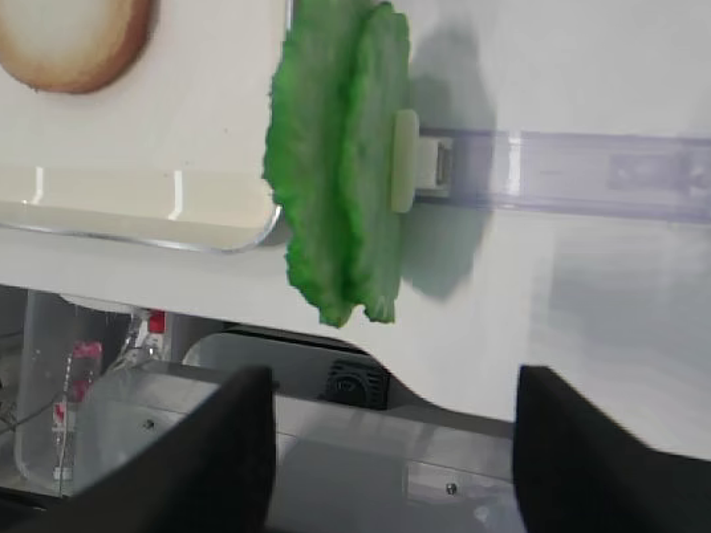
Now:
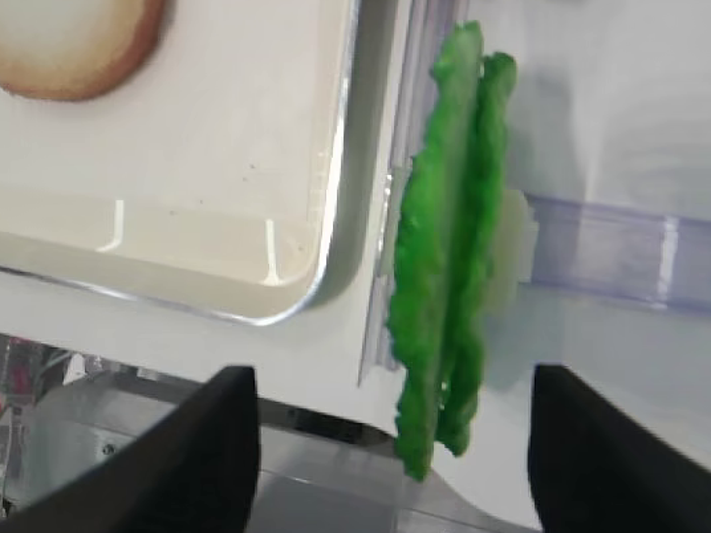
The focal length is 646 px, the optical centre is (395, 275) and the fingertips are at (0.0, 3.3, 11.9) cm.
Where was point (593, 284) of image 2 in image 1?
[503, 198]
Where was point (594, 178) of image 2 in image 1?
[502, 110]
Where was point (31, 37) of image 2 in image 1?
[48, 42]
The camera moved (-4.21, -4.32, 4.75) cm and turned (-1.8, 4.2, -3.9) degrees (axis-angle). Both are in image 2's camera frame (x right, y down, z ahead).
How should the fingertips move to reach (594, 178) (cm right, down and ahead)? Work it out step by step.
Same point in image 1: (502, 110)
Lens distortion: small
With the camera's turn undone = (502, 110) rotated by (1.8, -4.2, 3.9) degrees = (466, 96)
Disparity in x = 466 − 594 = -128 px
Pixels from centre = 466 − 395 = 71 px
Depth = (focal length × move right − pixels from centre × move ahead) / disparity = (646 × (-4.21) − 71 × 4.75) / (-128) = (-2719.66 − 337.25) / (-128) = -3056.91 / (-128) = 23.9 cm
Right of the camera = (x − centre x) × depth / focal length = (594 − 395) × 23.9 / 646 = 7.4 cm
Down from the camera = (y − centre y) × depth / focal length = (178 − 275) × 23.9 / 646 = -3.6 cm
From the fingertips = (right, down, depth) − fingertips = (7.4, -3.6, 23.9) − (0.0, 3.3, 11.9) = (7.4, -6.9, 12.0) cm
Between the fingers? no
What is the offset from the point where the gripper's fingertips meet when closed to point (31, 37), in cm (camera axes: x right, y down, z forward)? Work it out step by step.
Same point in image 1: (48, 42)
Lens distortion: small
With the camera's turn undone = (48, 42) rotated by (1.8, -4.2, 3.9) degrees = (-2, -18)
Disparity in y = -18 − 37 = -55 px
Pixels from centre = -18 − 275 = -293 px
Depth = (focal length × move down − pixels from centre × move ahead) / disparity = (646 × (-4.32) − (-293) × 4.75) / (-55) = (-2790.72 − (-1391.75)) / (-55) = -1398.97 / (-55) = 25.4 cm
Right of the camera ≈ -14.1 cm
Down from the camera ≈ -9.3 cm
From the fingertips = (right, down, depth) − fingertips = (-14.1, -9.3, 25.4) − (0.0, 3.3, 11.9) = (-14.1, -12.6, 13.5) cm
Between the fingers? no
